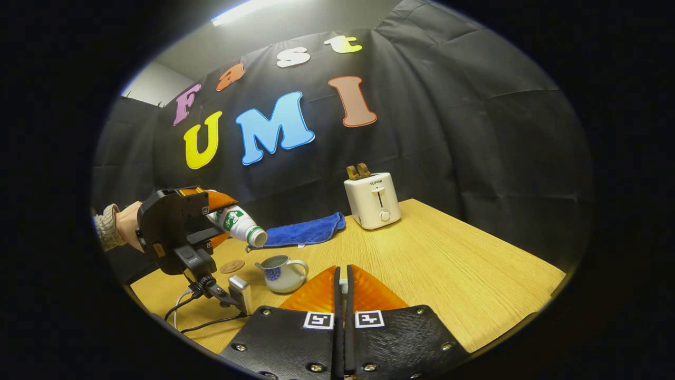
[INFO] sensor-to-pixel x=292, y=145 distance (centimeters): 65.2
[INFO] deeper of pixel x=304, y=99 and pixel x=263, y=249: pixel x=304, y=99
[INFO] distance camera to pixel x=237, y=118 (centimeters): 63.8
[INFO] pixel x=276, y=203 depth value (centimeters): 68.2
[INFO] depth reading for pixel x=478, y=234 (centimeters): 21.7
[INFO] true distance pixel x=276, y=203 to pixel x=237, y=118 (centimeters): 53.5
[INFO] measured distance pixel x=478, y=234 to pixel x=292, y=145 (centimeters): 70.0
